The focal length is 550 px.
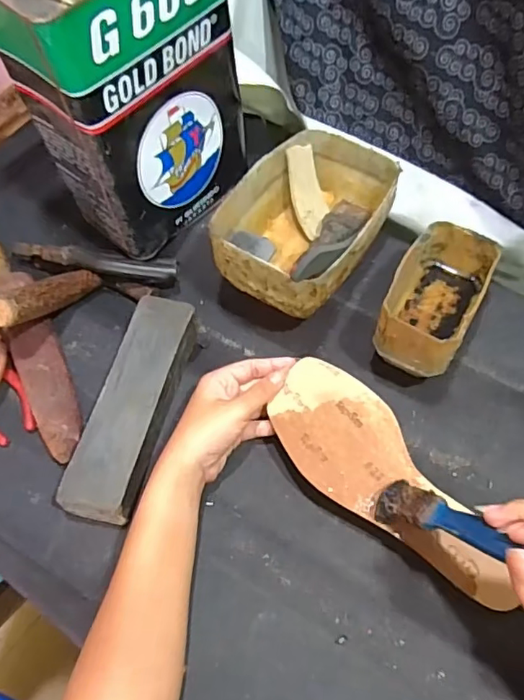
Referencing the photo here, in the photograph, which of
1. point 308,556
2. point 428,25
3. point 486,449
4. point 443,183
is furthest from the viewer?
point 443,183

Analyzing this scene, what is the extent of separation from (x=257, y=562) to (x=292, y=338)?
0.225 m

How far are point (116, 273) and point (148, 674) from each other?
376 millimetres

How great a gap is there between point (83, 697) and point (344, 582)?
0.622 feet

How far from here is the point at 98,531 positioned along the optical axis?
423 millimetres

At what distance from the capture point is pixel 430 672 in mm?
357

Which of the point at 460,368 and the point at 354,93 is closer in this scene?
the point at 460,368

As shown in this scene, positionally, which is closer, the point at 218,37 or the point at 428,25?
the point at 218,37

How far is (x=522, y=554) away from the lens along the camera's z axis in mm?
256

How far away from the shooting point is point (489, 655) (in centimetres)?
35.9

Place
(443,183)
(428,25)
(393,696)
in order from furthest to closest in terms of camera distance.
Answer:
(443,183) → (428,25) → (393,696)

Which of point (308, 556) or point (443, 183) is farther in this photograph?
point (443, 183)

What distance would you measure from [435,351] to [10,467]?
359mm

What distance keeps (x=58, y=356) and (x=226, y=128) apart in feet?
0.883

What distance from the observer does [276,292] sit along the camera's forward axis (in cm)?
49.0

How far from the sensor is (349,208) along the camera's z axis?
55.6cm

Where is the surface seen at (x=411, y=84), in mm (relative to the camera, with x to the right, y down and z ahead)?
(173, -300, 647)

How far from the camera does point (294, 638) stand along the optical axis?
375 mm

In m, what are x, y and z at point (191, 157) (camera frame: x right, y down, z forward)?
(-0.064, -0.176, 0.534)

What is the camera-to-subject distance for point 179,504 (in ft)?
1.270

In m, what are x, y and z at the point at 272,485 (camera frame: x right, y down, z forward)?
(0.010, 0.112, 0.440)

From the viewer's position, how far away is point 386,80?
2.192 ft

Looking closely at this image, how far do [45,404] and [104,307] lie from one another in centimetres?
12.8
